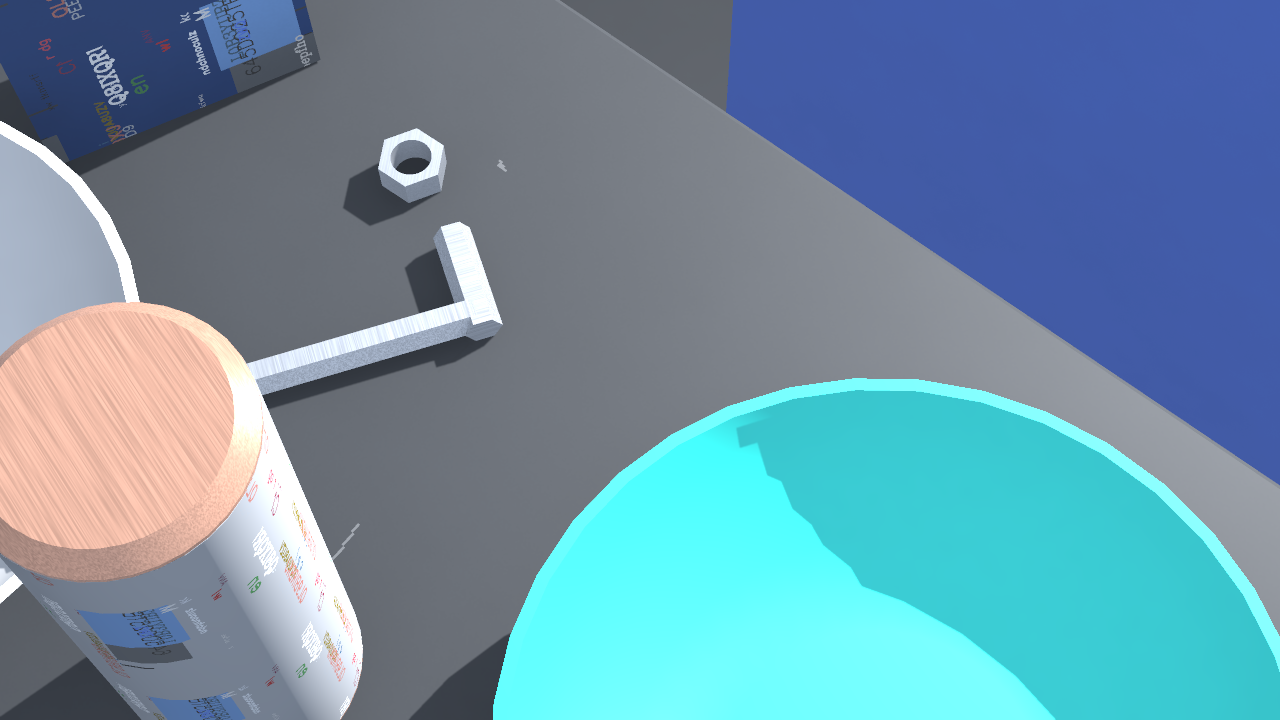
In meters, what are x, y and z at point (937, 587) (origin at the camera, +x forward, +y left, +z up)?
(0.439, -0.071, -0.054)

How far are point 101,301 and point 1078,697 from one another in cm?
25.2

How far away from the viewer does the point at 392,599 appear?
44.3 cm

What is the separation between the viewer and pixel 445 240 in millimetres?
478

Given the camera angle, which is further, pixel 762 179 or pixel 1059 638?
pixel 762 179

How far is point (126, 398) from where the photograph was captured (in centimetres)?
31.9

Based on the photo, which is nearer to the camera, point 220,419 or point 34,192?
point 220,419

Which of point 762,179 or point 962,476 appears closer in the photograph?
point 962,476

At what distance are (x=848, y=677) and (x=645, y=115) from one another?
167 millimetres

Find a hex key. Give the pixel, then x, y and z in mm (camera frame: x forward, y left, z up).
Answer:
[402, 333], at (466, 60, 7)

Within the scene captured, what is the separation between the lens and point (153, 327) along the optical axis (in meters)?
0.325

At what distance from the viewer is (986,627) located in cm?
43.5

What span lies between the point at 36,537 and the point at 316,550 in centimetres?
7.5

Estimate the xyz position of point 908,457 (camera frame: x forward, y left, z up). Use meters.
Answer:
(0.436, -0.063, -0.023)

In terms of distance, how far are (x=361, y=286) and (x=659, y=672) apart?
0.434 ft

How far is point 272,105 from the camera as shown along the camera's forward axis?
0.508 metres

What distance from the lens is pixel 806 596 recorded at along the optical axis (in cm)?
43.9

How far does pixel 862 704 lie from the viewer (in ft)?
1.400
